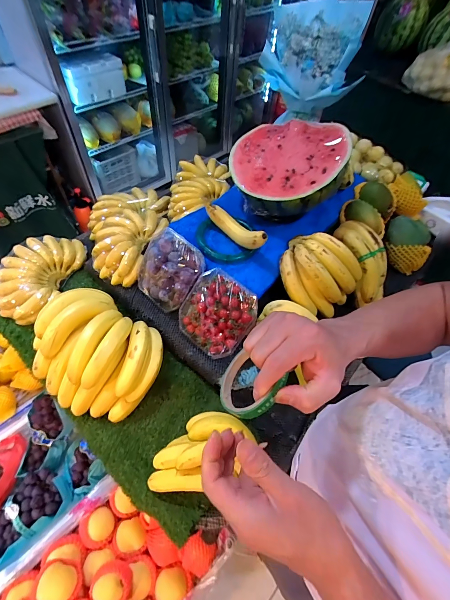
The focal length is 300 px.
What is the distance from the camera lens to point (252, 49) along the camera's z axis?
6.919ft

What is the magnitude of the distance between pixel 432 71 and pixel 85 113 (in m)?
1.779

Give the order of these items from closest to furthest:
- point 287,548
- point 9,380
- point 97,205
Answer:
1. point 287,548
2. point 97,205
3. point 9,380

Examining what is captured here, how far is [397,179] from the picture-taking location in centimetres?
89.1

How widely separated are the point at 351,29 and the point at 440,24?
30.63 inches

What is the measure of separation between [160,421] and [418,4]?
1893mm

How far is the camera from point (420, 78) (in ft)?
4.421

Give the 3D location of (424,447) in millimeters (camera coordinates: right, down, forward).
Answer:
(183, 136, 273)

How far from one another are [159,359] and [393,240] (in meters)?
0.711

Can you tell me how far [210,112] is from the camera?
7.723ft

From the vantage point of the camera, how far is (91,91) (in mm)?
1680

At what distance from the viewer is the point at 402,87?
1.380m

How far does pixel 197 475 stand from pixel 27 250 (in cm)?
64.2

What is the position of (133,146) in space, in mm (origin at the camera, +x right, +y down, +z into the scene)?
(-651, -1089, 2115)

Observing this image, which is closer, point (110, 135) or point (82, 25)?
point (82, 25)

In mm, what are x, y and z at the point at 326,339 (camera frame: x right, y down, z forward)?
(94, 36, 274)

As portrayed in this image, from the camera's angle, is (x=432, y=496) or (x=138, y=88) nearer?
(x=432, y=496)

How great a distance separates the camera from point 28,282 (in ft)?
2.283

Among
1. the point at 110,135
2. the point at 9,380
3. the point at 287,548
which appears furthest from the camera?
the point at 110,135

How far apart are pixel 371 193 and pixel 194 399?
73.8 centimetres

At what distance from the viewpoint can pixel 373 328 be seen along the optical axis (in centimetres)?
35.2

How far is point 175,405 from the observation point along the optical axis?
60.2 cm

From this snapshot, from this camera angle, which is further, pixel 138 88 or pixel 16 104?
pixel 138 88
